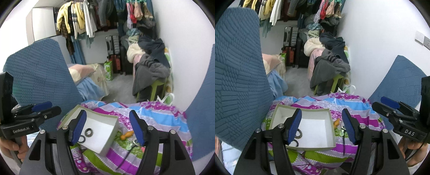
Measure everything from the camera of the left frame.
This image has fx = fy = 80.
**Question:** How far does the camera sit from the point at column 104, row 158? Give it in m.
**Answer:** 0.271 m

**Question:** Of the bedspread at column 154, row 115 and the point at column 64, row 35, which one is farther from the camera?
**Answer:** the point at column 64, row 35

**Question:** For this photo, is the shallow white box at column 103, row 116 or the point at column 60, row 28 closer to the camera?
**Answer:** the shallow white box at column 103, row 116

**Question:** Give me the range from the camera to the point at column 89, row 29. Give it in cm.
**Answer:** 97.9 cm

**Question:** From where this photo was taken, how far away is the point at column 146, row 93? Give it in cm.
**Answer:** 93.2 cm

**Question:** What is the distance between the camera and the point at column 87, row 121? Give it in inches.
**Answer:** 18.1 in

